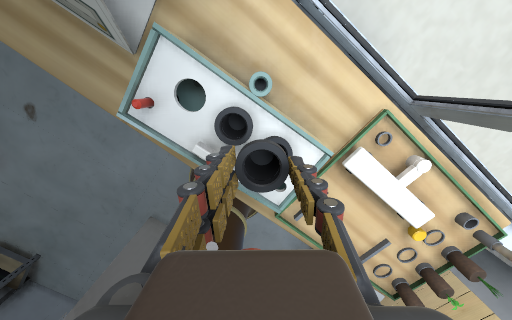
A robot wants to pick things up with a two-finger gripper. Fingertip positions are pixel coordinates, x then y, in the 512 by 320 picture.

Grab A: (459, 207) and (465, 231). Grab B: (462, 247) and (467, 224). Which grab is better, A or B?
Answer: A

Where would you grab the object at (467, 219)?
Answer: [[453, 227], [474, 209]]

